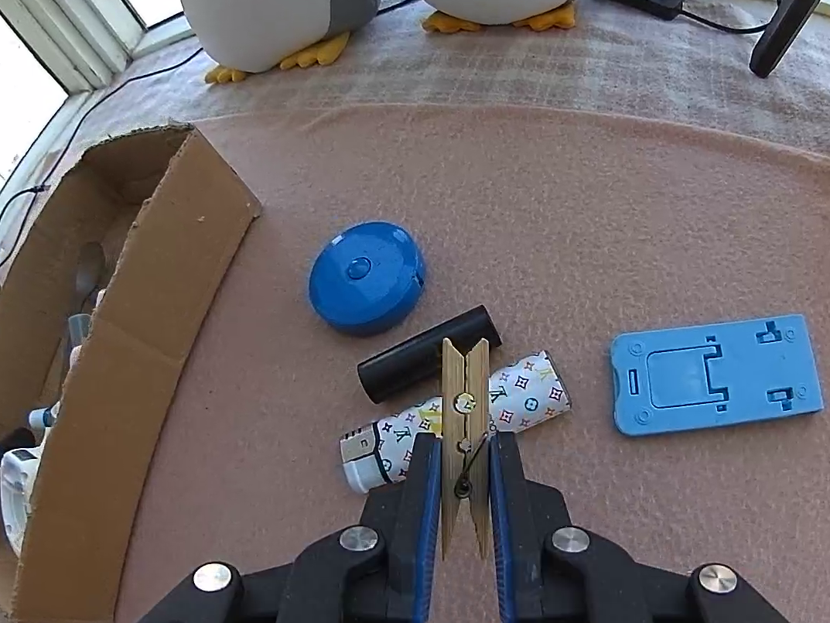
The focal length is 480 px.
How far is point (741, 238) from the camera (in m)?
0.171
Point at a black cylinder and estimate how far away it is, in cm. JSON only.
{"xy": [408, 364], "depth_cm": 16.8}
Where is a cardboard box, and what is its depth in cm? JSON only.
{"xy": [162, 203], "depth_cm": 17.7}
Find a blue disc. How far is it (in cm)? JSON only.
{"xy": [369, 276], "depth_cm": 18.9}
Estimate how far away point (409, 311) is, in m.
0.192
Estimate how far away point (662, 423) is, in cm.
14.7
